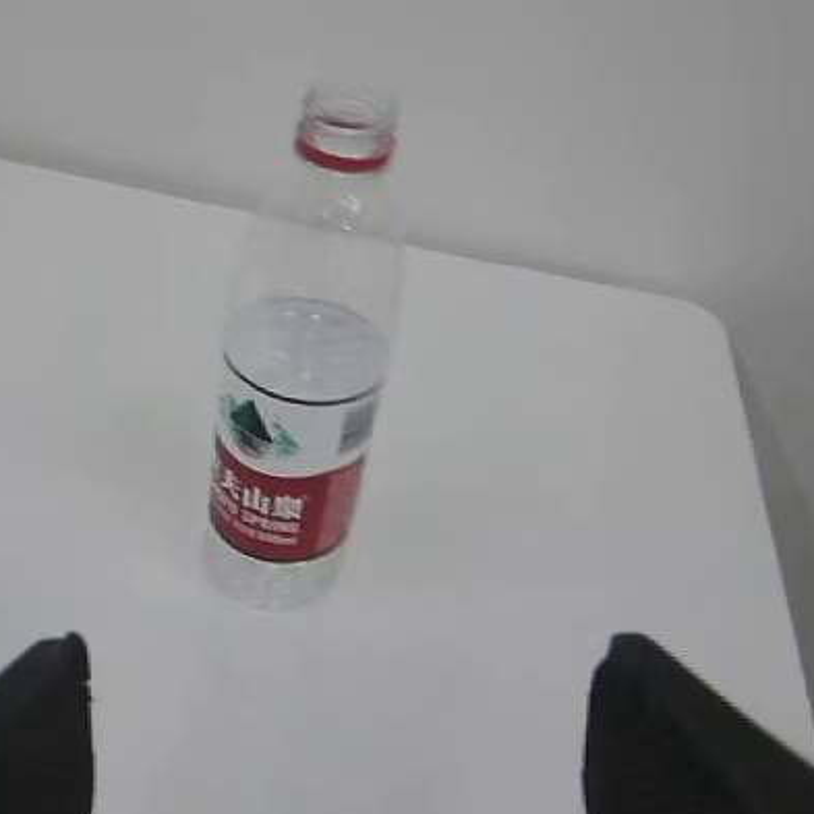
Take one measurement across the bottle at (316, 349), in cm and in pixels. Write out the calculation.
True span: about 6.0 cm
Endpoints: (225, 334), (388, 362)
Span in the image = sqrt((388 - 225)^2 + (362 - 334)^2) = 165 px
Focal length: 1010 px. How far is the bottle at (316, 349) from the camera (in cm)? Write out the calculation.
Distance from the camera = focal length * true span / span in the image = 1010 * 6.0 / 165 = 36.7 cm
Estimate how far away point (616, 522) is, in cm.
52.1
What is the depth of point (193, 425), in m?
0.527
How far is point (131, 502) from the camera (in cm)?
48.2
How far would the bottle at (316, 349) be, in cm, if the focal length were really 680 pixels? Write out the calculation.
Distance from the camera = focal length * true span / span in the image = 680 * 6.0 / 165 = 24.7 cm
